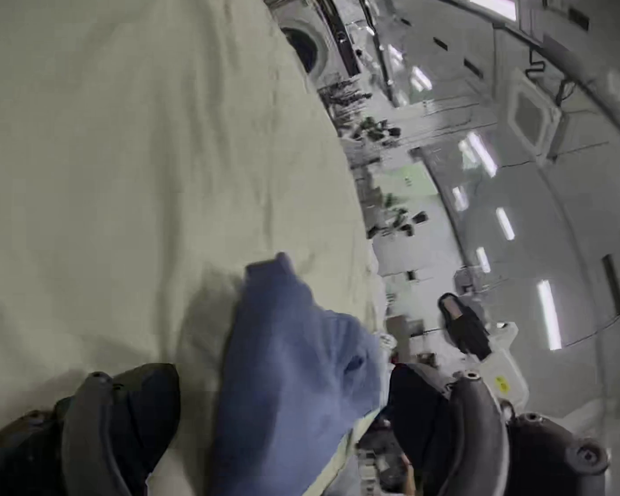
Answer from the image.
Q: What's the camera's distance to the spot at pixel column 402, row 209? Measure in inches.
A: 179.0 inches
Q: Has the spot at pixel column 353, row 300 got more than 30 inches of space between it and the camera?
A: no
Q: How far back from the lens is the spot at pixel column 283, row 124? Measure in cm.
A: 30.2 centimeters
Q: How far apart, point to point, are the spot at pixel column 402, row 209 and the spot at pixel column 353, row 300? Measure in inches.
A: 174.3 inches
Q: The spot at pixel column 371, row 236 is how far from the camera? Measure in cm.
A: 468.3 centimeters
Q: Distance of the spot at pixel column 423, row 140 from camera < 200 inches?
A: no
